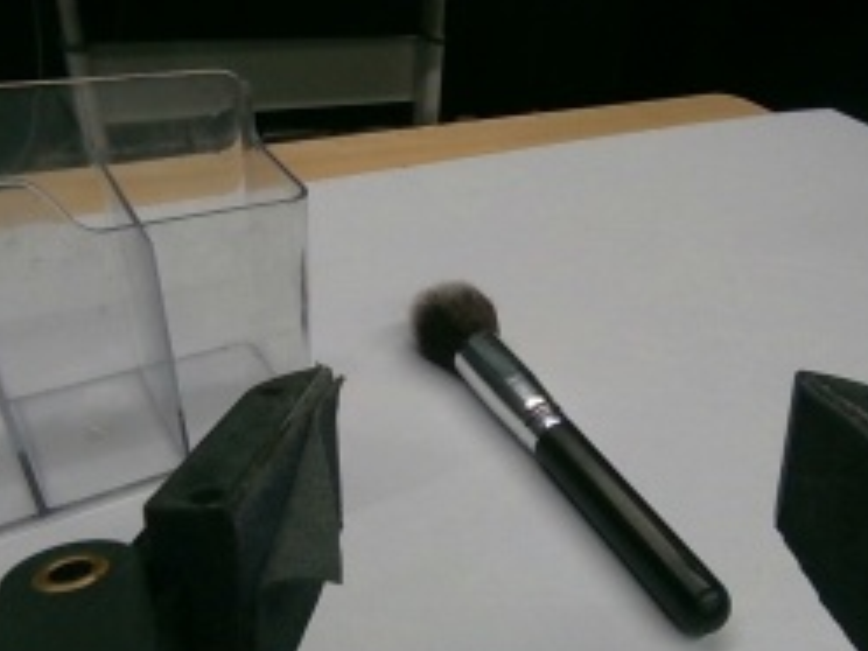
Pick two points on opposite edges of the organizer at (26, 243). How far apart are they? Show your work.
Real size ≈ 11.7 cm
Opposite edges: (12, 87), (38, 517)
Size in pixels = √((38 − 12)² + (517 − 87)²) = 431 px
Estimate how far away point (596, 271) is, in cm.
36.8
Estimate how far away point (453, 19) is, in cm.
219.2
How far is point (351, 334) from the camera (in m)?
0.303
